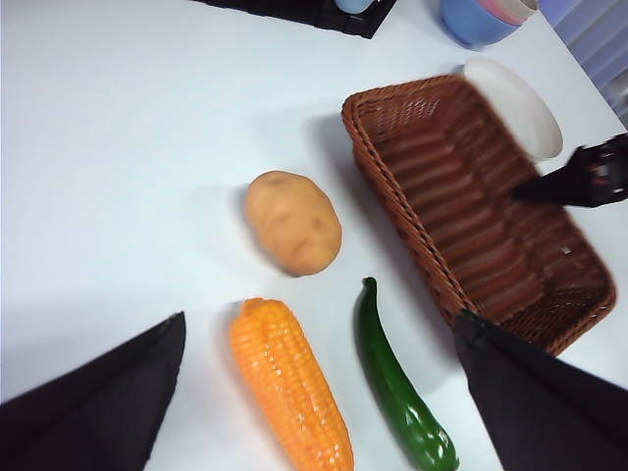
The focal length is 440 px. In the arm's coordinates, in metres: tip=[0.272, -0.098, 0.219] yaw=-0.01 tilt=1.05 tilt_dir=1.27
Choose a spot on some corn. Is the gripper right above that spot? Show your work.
Corn: pixel (289, 388)
Spot straight below the gripper: (179, 448)
Gap right in the image ≈ 0.053 m
Gap up in the image ≈ 0.030 m
Image right, in the arm's axes = (cos(yaw), sin(yaw)) = (cos(-0.01), sin(-0.01)) = (1.000, -0.010)
Image up, in the arm's axes = (-sin(yaw), cos(yaw)) = (0.010, 1.000)
Move = gap right × image right + gap up × image up = 0.053 × (1.000, -0.010) + 0.030 × (0.010, 1.000) = (0.053, 0.029) m
New position = tip + move = (0.272, -0.098) + (0.053, 0.029) = (0.325, -0.069) m
Length of the move = √(0.053² + 0.029²) = 0.060 m
Lined up (within 0.02 m)? 0.060 ≥ 0.02, so no
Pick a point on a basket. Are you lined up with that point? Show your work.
Basket: pixel (471, 196)
Spot straight below the gripper: (179, 448)
Gap right in the image ≈ 0.271 m
Gap up in the image ≈ 0.276 m
Image right, in the arm's axes = (cos(yaw), sin(yaw)) = (cos(-0.01), sin(-0.01)) = (1.000, -0.010)
Image up, in the arm's axes = (-sin(yaw), cos(yaw)) = (0.010, 1.000)
Move = gap right × image right + gap up × image up = 0.271 × (1.000, -0.010) + 0.276 × (0.010, 1.000) = (0.274, 0.273) m
New position = tip + move = (0.272, -0.098) + (0.274, 0.273) = (0.546, 0.175) m
Length of the move = √(0.274² + 0.273²) = 0.387 m
Lined up (within 0.02 m)? 0.387 ≥ 0.02, so no
